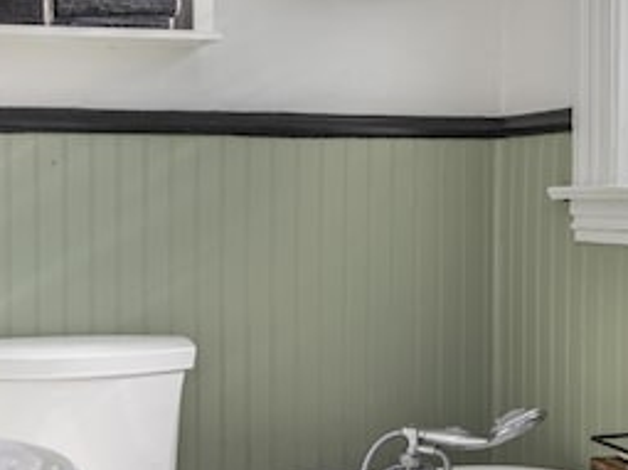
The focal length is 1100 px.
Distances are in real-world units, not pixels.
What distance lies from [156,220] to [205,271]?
0.16 m

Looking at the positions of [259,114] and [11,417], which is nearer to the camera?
[11,417]

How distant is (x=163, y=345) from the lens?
2212 millimetres

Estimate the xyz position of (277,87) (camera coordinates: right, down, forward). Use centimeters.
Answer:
(-9, -34, 251)

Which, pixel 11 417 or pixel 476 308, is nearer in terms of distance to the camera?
pixel 11 417

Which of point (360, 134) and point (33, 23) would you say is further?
point (360, 134)

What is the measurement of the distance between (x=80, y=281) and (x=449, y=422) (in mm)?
947

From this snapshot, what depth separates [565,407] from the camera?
245cm

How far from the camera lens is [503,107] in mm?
2676

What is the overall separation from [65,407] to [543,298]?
1089mm

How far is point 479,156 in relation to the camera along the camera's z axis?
268cm

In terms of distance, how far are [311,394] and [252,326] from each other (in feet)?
0.72

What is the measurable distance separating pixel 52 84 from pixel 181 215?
40 cm

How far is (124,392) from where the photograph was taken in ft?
7.03

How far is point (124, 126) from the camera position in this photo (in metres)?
2.37

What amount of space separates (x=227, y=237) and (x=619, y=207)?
84cm

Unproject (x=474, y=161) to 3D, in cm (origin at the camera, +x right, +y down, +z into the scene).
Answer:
(38, -18, 268)

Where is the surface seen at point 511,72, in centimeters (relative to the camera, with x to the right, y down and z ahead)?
(47, -39, 266)

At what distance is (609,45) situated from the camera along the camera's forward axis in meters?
2.24

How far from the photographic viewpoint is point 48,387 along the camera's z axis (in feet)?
6.83

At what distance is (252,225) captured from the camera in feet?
8.18
